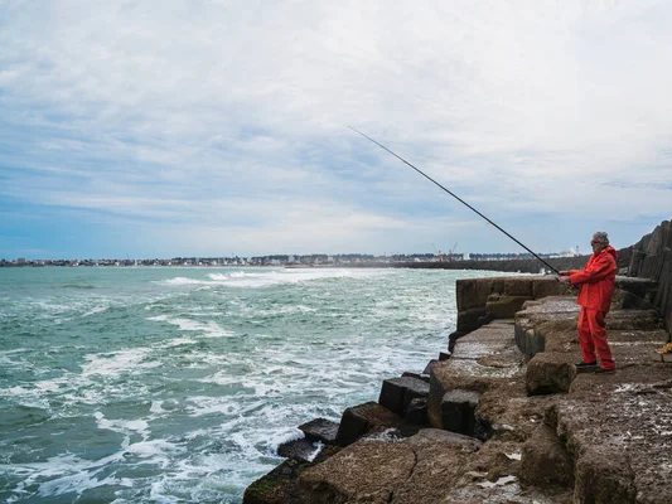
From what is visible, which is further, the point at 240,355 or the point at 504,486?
the point at 240,355

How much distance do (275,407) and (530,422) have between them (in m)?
4.77

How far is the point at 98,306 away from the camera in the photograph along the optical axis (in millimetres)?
24636

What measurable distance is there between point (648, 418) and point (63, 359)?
40.8 feet

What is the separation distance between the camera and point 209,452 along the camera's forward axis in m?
5.95

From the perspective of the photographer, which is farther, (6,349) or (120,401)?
(6,349)

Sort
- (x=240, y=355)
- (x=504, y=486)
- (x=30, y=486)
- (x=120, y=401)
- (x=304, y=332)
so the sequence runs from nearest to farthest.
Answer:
(x=504, y=486) → (x=30, y=486) → (x=120, y=401) → (x=240, y=355) → (x=304, y=332)

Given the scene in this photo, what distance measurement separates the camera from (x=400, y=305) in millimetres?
22356

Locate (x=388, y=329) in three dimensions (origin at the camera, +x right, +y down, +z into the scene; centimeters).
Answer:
(161, 235, 1491)

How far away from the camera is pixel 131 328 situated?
16.8 meters

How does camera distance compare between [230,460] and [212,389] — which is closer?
[230,460]

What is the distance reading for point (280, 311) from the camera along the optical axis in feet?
69.0

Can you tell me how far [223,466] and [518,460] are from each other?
3.75m

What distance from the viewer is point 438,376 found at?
208 inches

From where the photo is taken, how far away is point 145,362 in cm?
1126

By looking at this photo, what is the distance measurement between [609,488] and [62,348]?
46.6 feet

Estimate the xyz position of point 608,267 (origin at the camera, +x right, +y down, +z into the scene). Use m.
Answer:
(2.24, 0.13, 4.01)

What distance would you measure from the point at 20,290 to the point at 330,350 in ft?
120

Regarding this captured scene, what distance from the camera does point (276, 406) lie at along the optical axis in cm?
754

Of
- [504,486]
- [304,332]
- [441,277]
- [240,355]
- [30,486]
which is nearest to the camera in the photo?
[504,486]

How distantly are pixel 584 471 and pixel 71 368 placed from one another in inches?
445

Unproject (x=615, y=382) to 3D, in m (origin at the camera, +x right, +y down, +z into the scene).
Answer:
(2.00, 0.94, 3.48)

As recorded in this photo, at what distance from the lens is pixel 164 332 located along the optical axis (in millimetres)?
15699
